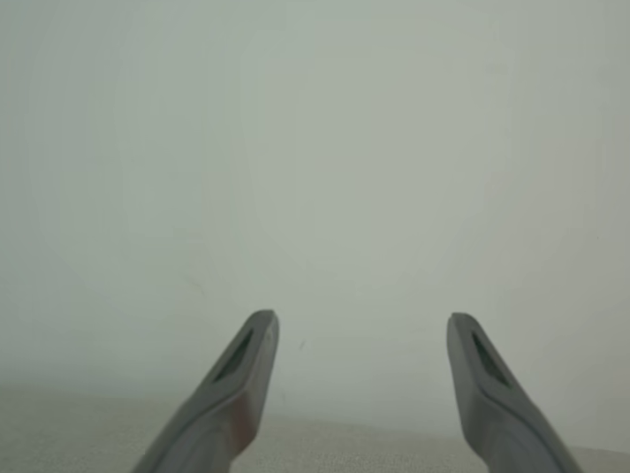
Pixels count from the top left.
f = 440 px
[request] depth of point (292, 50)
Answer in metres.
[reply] 0.543 m
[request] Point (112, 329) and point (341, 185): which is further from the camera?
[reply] point (112, 329)
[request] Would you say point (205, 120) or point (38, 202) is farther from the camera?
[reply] point (38, 202)
